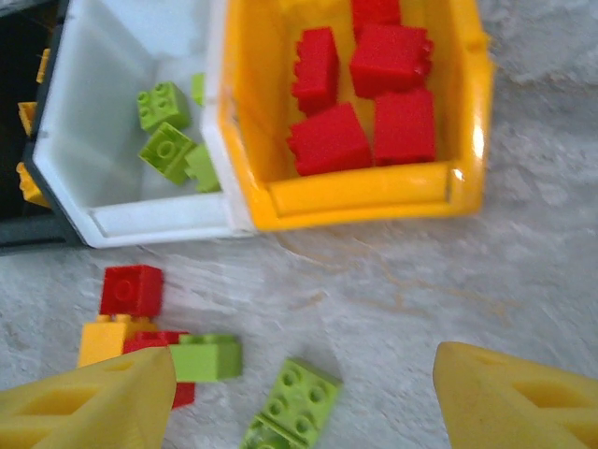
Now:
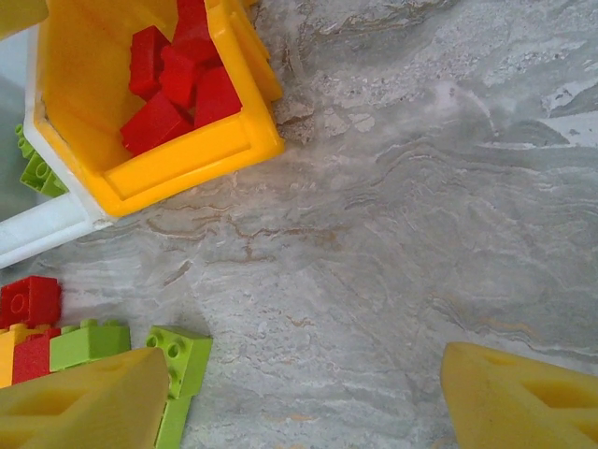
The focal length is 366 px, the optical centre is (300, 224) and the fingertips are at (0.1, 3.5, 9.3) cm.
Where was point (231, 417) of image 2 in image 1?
out of view
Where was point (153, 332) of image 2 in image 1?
[290, 367]
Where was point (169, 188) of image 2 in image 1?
[335, 218]
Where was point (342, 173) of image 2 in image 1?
[521, 244]
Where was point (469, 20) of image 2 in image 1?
out of view
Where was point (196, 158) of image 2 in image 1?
[381, 196]
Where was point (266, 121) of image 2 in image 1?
[481, 181]
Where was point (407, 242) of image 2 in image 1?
[592, 341]
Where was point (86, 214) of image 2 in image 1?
[230, 221]
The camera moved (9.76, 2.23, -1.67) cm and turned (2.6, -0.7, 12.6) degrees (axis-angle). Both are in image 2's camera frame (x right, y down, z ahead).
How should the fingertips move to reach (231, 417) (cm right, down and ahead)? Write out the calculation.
Match in image 1: out of view, so can't triangulate
Depth by eye ≈ 19.8 cm
Right of the camera = (x − centre x) × depth ÷ focal length = (231 − 300) × 19.8 ÷ 366 = -3.7 cm
Down from the camera = (y − centre y) × depth ÷ focal length = (417 − 224) × 19.8 ÷ 366 = 10.4 cm
Offset = (right, down, depth) − fingertips = (-3.7, 10.4, 19.8) − (0.1, 3.5, 9.3) = (-3.8, 6.9, 10.5) cm
Between the fingers? no
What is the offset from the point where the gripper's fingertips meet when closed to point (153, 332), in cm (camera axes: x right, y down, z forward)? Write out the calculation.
Match in image 1: (290, 367)
Lens distortion: small
With the camera's turn undone = (290, 367) rotated by (-2.6, 0.7, -12.6) degrees = (328, 385)
Disparity in x = 328 − 153 = 175 px
Pixels from centre = 328 − 300 = 28 px
Depth = (focal length × move right − pixels from centre × move ahead) ÷ disparity = (366 × 9.76 − 28 × (-1.67)) ÷ 175 = (3572.16 − (-46.76)) ÷ 175 = 3618.92 ÷ 175 = 20.7 cm
Right of the camera = (x − centre x) × depth ÷ focal length = (153 − 300) × 20.7 ÷ 366 = -8.3 cm
Down from the camera = (y − centre y) × depth ÷ focal length = (332 − 224) × 20.7 ÷ 366 = 6.1 cm
Offset = (right, down, depth) − fingertips = (-8.3, 6.1, 20.7) − (0.1, 3.5, 9.3) = (-8.4, 2.6, 11.4) cm
Between the fingers? no
